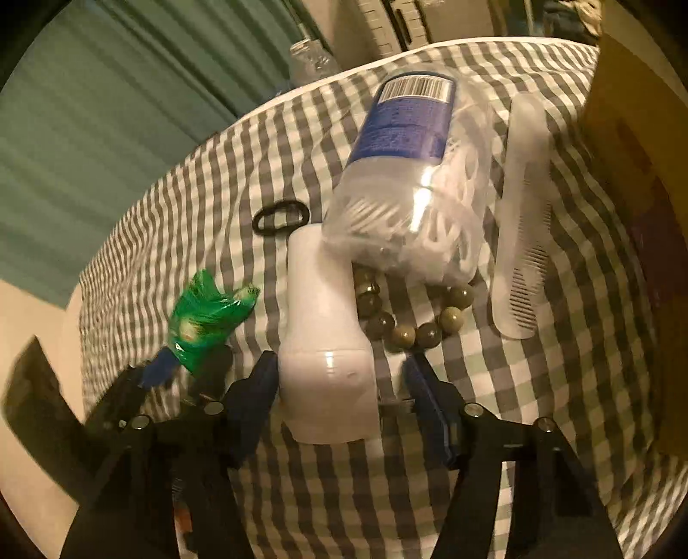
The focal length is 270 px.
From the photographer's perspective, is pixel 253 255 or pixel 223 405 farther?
pixel 253 255

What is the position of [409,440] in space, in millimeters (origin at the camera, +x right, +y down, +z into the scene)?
(28, 65, 98)

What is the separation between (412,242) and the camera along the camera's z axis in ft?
0.283

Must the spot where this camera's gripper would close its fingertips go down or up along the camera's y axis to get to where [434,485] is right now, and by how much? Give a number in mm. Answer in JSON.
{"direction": "down", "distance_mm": 49}

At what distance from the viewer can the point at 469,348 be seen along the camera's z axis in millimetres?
99

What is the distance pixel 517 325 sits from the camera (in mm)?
93

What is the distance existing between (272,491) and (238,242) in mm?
163

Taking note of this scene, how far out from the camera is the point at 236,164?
19.5 centimetres

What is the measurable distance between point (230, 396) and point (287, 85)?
150.5 cm

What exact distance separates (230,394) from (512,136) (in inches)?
7.31

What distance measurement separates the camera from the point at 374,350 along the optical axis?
0.382 feet

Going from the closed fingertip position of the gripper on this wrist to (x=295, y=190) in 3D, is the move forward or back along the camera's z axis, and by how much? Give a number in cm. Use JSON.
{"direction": "forward", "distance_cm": 3.6}

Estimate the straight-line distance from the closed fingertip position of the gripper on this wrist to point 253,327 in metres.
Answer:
0.059

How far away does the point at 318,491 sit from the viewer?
4.11 inches

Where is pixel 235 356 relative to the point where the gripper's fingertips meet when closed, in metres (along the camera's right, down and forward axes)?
(-0.067, 0.005, 0.019)

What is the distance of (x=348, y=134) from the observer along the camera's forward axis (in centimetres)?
15.7

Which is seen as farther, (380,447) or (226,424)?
(380,447)

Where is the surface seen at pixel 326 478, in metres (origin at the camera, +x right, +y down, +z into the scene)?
(-0.009, 0.094, 0.105)

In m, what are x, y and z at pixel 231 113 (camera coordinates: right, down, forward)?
(-0.805, -1.239, 1.462)

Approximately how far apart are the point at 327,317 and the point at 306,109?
0.173 m

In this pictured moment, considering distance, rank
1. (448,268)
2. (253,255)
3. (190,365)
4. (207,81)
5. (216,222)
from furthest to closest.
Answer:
1. (207,81)
2. (216,222)
3. (253,255)
4. (190,365)
5. (448,268)

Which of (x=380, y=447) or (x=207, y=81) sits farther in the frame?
(x=207, y=81)

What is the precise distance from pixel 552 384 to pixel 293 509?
0.143m

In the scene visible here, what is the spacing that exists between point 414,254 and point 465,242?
22 mm

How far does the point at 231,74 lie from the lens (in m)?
1.196

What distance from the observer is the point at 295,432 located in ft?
0.338

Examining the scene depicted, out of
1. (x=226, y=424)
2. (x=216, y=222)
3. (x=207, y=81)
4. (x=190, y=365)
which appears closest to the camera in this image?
(x=226, y=424)
